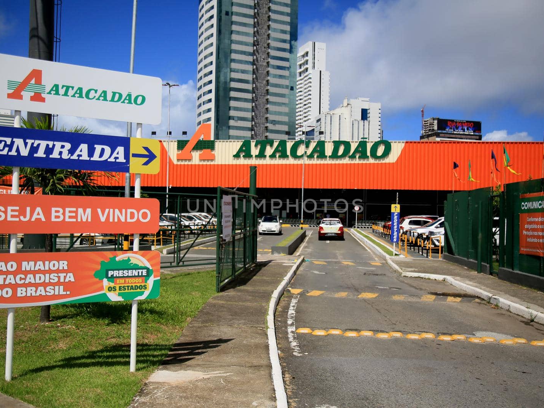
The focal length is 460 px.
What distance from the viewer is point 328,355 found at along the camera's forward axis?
21.8ft

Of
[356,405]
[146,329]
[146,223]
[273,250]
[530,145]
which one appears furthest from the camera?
[530,145]

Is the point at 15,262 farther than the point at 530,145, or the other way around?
the point at 530,145

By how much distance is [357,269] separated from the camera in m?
18.2

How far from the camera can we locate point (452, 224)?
63.8 feet

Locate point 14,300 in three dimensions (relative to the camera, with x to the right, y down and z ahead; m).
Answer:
(-2.81, 1.05, 5.07)

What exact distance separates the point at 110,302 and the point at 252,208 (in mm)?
7911

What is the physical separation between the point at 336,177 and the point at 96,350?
50199 millimetres

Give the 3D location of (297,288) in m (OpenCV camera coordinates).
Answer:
(0.71, 2.38, 13.10)

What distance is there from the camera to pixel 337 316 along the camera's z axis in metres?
9.39

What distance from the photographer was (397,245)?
29.3 metres

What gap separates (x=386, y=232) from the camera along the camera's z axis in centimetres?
3712

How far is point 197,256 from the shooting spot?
760 inches

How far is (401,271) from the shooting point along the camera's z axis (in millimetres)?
16733

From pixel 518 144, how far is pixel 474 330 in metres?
50.1

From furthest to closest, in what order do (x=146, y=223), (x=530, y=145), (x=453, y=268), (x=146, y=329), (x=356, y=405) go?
(x=530, y=145)
(x=453, y=268)
(x=146, y=329)
(x=146, y=223)
(x=356, y=405)

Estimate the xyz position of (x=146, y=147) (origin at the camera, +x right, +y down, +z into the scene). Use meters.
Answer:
(-1.60, -0.72, 5.92)

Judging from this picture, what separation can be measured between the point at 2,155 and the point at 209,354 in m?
3.53

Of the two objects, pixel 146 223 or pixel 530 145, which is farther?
pixel 530 145

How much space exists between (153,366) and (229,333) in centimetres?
182

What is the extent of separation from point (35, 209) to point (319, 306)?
6.82 meters

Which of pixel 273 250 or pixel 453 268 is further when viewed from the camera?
pixel 273 250

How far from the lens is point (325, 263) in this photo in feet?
67.4
